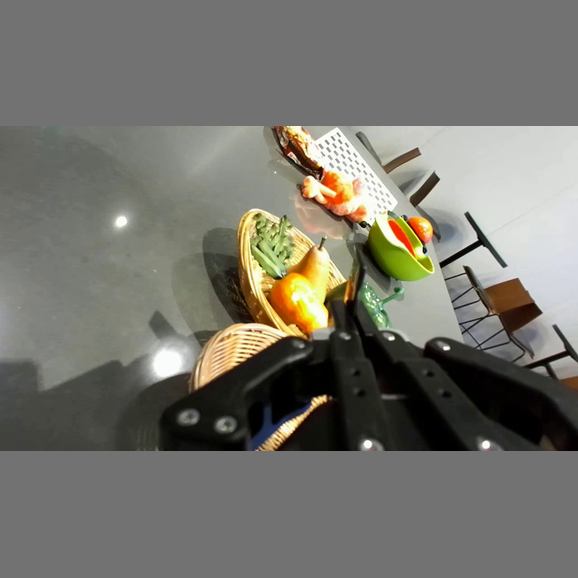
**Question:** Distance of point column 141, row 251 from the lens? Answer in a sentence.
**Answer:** The camera is 12.5 inches from point column 141, row 251.

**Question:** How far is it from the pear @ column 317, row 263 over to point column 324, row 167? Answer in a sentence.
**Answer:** My estimate is 20.8 inches.

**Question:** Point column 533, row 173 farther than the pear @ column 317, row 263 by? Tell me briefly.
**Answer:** 87.5 inches farther.

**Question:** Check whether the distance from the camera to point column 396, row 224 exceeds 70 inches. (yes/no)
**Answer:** No

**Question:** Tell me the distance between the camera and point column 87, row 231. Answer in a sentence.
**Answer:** That's 11.4 inches.

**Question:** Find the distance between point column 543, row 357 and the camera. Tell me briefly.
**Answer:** Around 119.5 inches.

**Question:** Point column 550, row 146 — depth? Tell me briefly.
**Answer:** Maybe 97.5 inches.

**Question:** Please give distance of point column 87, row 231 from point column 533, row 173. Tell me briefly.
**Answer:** roughly 125.6 inches

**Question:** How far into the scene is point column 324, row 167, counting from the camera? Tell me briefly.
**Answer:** Estimated at 31.5 inches.

